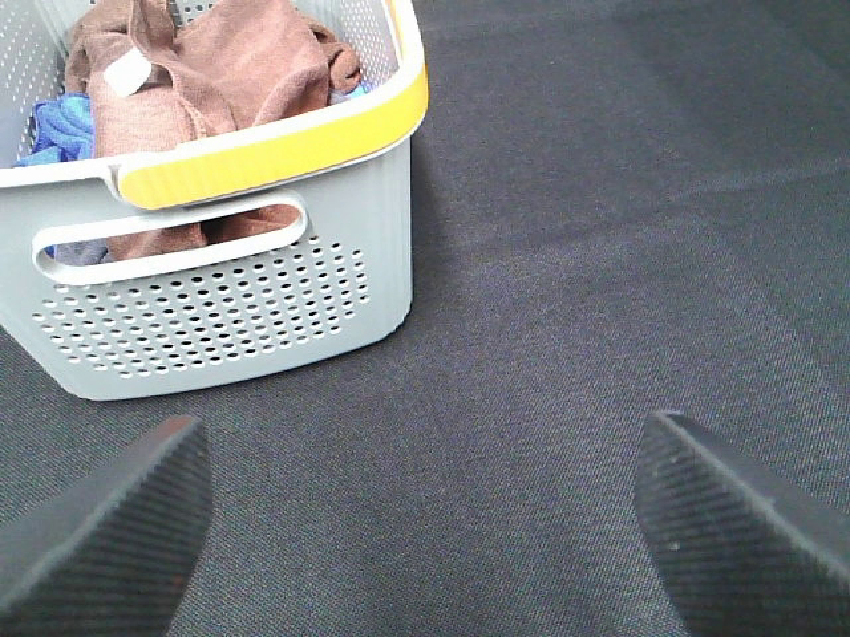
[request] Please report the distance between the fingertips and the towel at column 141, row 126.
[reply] 0.403 metres.
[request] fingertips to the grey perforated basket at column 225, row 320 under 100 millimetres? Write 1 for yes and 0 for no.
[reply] 0
